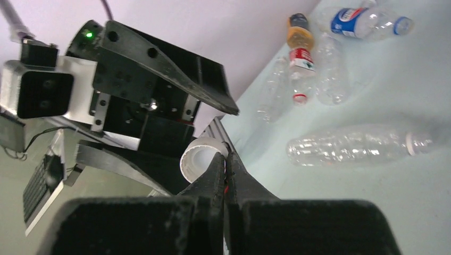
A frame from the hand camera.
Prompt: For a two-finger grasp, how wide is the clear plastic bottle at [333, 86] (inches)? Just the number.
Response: 2.6

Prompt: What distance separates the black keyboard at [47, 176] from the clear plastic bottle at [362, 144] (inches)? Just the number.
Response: 35.2

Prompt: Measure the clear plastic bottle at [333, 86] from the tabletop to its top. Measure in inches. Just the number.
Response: 1.1

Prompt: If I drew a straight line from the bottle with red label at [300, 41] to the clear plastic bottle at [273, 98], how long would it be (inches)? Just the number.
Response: 6.8

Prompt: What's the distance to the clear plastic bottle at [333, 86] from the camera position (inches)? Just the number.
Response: 19.4

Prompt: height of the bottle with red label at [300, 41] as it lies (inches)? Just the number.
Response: 2.6

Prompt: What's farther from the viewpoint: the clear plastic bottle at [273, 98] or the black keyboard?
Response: black keyboard

